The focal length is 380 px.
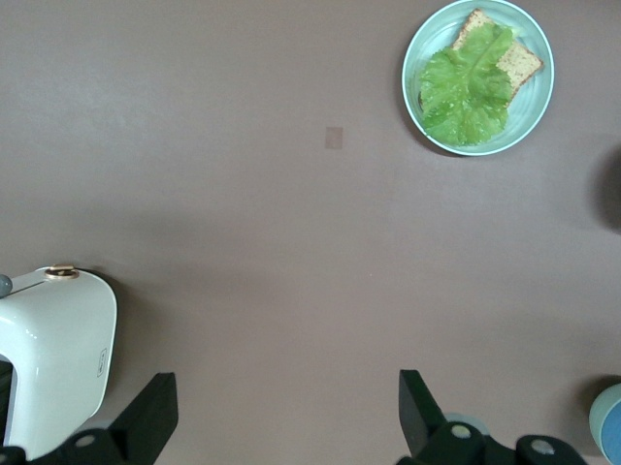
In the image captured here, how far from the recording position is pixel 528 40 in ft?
1.60

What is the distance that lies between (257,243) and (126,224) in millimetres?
193

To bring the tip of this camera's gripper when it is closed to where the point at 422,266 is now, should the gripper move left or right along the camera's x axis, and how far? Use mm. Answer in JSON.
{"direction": "right", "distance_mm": 169}

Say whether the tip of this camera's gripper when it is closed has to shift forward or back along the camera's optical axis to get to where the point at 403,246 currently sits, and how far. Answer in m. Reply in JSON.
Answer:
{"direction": "forward", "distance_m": 0.378}

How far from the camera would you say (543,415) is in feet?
1.89

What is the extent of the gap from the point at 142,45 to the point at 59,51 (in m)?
0.12

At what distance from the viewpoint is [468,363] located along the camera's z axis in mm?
565

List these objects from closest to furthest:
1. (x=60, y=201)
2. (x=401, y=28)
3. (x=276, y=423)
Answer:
(x=401, y=28) < (x=60, y=201) < (x=276, y=423)

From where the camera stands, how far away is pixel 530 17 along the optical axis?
1.558 ft

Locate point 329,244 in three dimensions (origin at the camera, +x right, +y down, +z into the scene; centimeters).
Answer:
(2.3, 1.1, 54.3)

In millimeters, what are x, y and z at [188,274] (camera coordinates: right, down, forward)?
(-183, 56, 552)

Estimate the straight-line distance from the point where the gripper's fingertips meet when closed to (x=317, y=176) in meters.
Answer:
0.39

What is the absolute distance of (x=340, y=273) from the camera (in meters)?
0.55

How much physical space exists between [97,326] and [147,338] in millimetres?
83

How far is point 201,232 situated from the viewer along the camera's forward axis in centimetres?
54.2

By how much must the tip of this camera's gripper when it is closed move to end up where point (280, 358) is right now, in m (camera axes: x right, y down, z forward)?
(-0.039, 0.123, 0.404)

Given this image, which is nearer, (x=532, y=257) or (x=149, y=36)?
(x=149, y=36)

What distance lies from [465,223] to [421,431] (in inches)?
18.31

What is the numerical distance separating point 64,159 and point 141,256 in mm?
174

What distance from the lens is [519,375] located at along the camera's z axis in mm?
567

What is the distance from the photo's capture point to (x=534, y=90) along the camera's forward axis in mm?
501

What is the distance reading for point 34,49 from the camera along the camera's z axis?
0.51m

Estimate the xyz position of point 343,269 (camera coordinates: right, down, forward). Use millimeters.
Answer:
(44, 48, 548)

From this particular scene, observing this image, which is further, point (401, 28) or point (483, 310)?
point (483, 310)

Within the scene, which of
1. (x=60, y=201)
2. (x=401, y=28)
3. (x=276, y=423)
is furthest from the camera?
(x=276, y=423)

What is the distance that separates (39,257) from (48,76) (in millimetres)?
259
